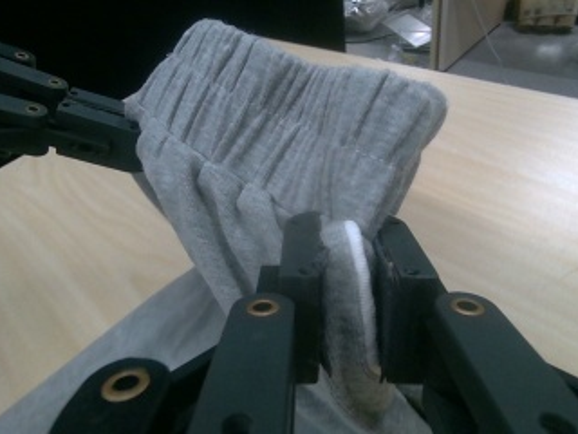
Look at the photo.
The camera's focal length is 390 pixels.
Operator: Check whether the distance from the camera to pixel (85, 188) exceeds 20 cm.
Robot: Yes.
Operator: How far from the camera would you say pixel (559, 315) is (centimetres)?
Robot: 20.8 cm.
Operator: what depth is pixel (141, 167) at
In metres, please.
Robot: 0.182 m.
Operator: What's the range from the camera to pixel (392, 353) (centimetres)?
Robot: 7.7 cm.
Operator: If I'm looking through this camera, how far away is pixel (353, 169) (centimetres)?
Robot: 10.5 cm.
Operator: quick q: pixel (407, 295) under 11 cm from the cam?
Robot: Yes.
